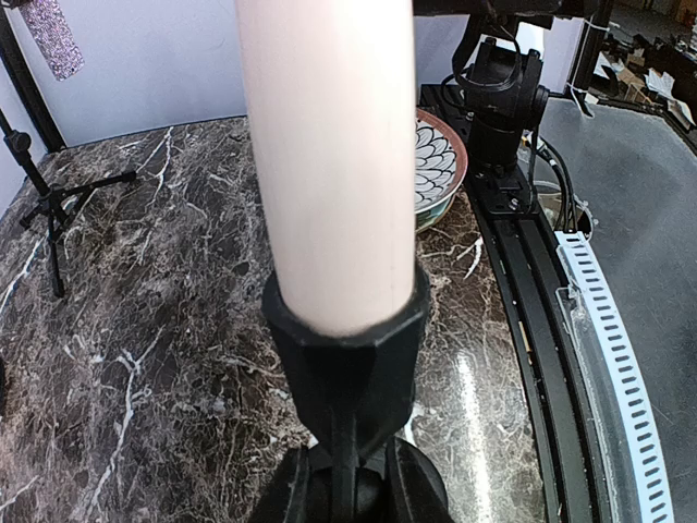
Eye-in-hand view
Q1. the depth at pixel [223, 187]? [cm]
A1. That's 42.5 cm.

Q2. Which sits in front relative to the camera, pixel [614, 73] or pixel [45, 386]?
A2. Pixel [45, 386], I think.

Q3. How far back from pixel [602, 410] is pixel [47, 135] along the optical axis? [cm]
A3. Looks like 31.0 cm.

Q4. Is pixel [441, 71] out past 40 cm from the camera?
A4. Yes.

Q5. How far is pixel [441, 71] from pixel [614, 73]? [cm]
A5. Estimated: 307.1 cm.

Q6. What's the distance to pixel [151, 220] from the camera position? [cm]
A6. Its depth is about 40.0 cm.

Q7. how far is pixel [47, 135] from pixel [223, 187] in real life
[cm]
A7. approx 48.6 cm

